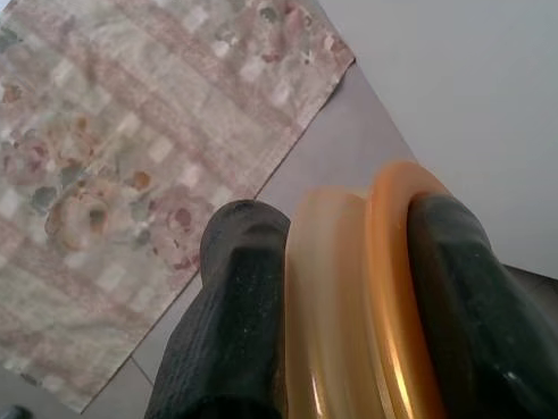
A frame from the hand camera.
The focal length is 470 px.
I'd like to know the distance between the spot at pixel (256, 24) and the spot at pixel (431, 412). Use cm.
63.8 cm
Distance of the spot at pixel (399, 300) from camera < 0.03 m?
nope
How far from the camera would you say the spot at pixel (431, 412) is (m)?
0.061 m
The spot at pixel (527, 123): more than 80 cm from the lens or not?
nope
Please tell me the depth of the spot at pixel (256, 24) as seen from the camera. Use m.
0.631 m
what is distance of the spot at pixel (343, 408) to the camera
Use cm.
6.4 cm
